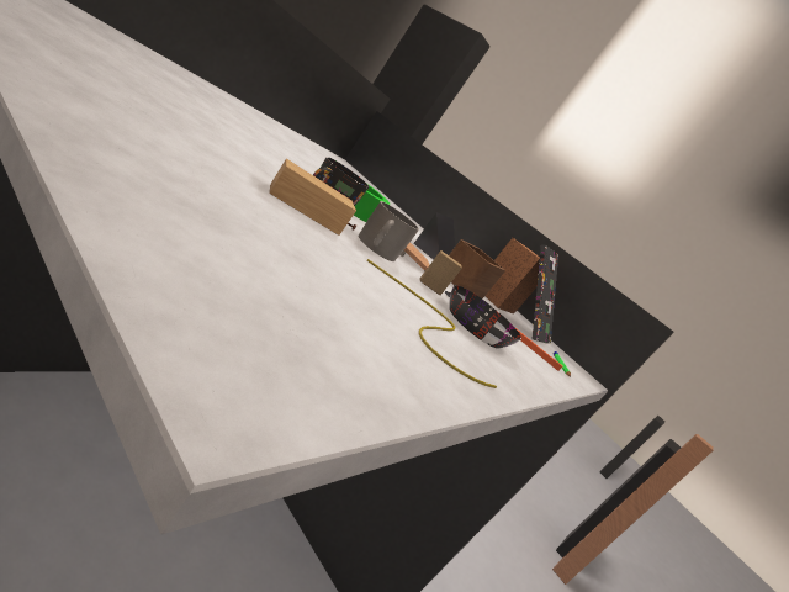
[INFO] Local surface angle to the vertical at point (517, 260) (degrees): 0
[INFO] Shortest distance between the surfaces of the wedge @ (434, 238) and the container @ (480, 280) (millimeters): 26
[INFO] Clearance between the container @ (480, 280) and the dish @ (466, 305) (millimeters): 109
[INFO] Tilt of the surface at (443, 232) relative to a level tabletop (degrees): 48
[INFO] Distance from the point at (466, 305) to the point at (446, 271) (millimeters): 91
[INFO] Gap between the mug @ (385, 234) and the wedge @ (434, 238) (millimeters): 220
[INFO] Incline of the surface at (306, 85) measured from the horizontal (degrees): 90
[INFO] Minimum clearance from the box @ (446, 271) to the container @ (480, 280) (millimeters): 128
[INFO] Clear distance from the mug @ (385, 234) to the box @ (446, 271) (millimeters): 47
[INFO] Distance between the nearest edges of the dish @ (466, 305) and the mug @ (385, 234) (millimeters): 96
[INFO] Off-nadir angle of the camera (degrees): 75
